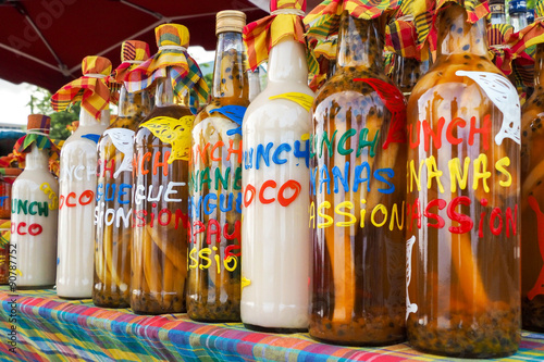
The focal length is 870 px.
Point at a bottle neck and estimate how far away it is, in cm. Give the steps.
Location: (230, 67)
Edges: (229, 32), (231, 98)
Size in the image = √((231 − 229)² + (98 − 32)²) = 66 px
Physical size ≈ 7.0 cm
Depth = focal length × physical size / size in the image = 870 × 7.0 / 66 = 92.3 cm
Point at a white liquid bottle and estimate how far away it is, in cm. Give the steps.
Location: (81, 196)
Edges: (70, 296), (94, 57)
Size in the image = √((94 − 70)² + (296 − 57)²) = 240 px
Physical size ≈ 29.0 cm
Depth = focal length × physical size / size in the image = 870 × 29.0 / 240 = 105.1 cm
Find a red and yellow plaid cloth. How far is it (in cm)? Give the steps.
Location: (171, 62)
Edges: (151, 57), (207, 85)
Size in the image = √((207 − 151)² + (85 − 57)²) = 63 px
Physical size ≈ 7.0 cm
Depth = focal length × physical size / size in the image = 870 × 7.0 / 63 = 96.7 cm
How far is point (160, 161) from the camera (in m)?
0.91
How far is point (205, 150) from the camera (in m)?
0.86
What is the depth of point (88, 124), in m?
1.09
